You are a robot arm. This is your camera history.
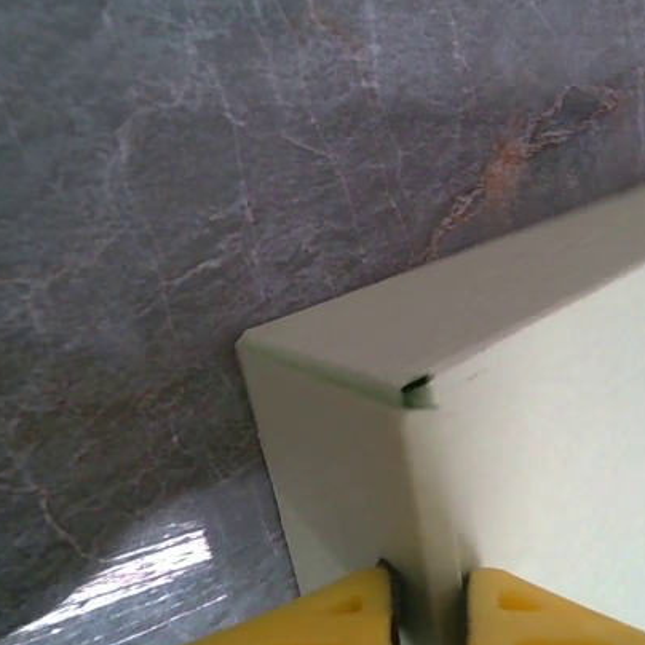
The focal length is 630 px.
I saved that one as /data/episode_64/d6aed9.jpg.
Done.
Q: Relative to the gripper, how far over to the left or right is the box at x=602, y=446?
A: Right 3.0 cm.
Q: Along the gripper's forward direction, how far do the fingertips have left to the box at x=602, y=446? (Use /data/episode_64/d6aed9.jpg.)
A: Approximately 2.3 cm.
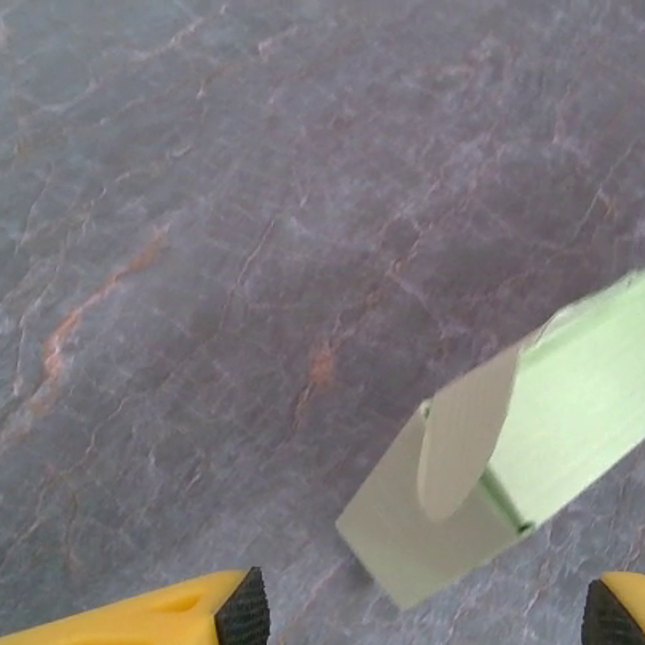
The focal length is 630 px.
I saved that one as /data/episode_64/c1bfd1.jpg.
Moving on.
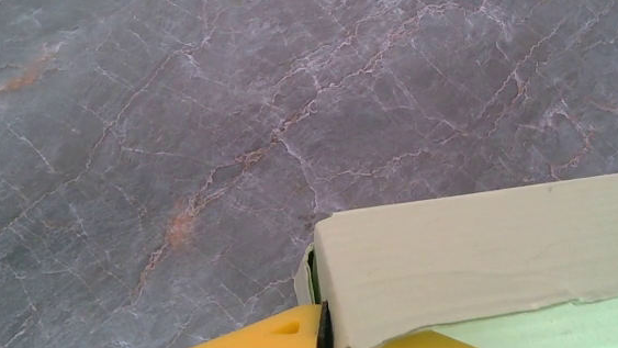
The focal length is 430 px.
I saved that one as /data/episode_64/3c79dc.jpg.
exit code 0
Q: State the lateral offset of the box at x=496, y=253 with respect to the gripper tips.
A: Right 3.2 cm.
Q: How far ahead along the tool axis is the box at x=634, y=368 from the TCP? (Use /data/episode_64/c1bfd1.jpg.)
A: Approximately 9.2 cm.
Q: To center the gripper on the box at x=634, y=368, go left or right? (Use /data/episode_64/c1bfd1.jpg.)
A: Right.
